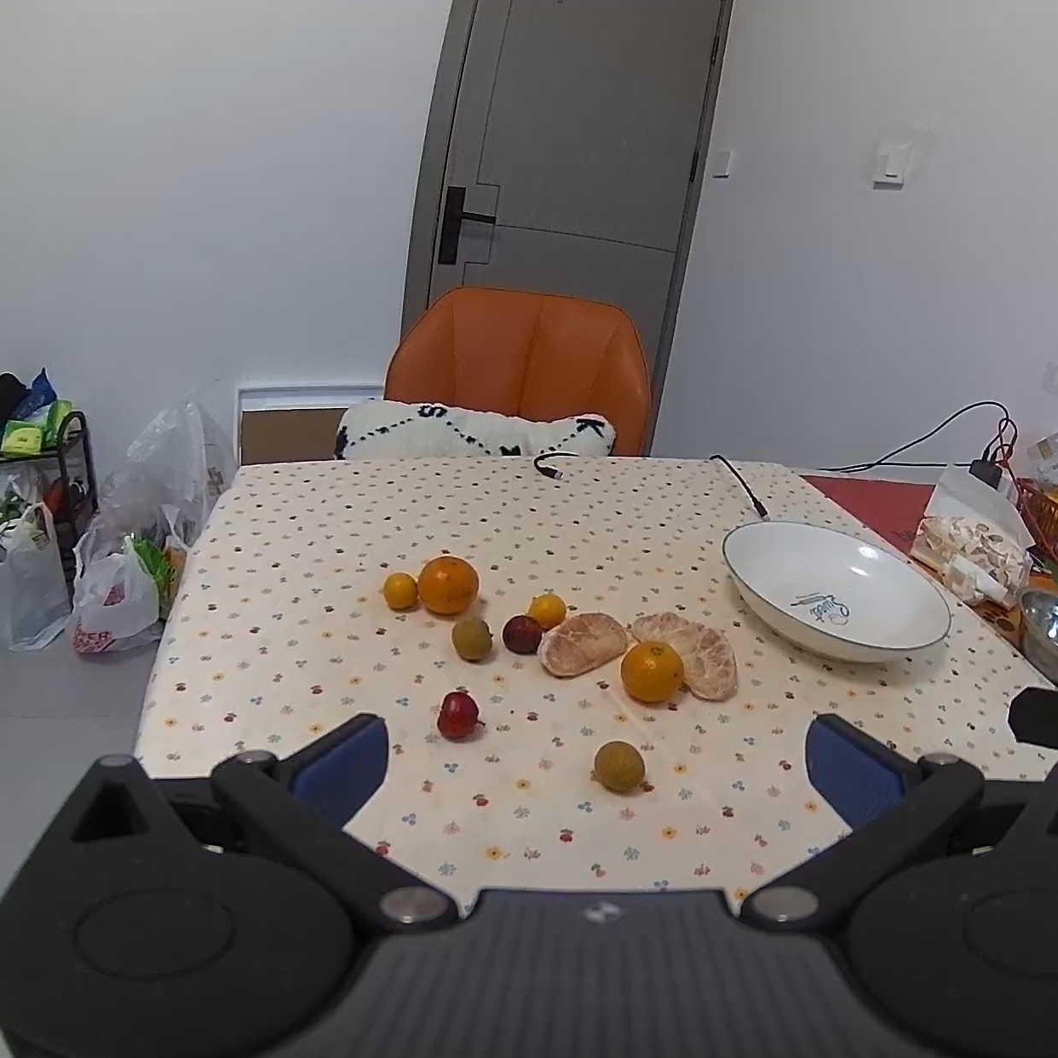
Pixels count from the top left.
Give me the width of the orange mandarin at <652, 671>, please.
A. 0.070 meters
B. 0.126 meters
C. 0.022 meters
D. 0.039 meters
D. 0.039 meters
Find the depth of the small red round fruit at <459, 714>.
A. 0.166 meters
B. 0.333 meters
C. 1.338 meters
D. 0.668 meters
B. 0.333 meters
Between the small brownish-green round fruit at <618, 765> and the small red round fruit at <459, 714>, what's the distance?
A. 0.025 meters
B. 0.090 meters
C. 0.014 meters
D. 0.048 meters
B. 0.090 meters
Which one is more in the foreground, the small brownish-green round fruit at <618, 765> or the orange mandarin at <652, 671>?
A. the orange mandarin
B. the small brownish-green round fruit
B. the small brownish-green round fruit
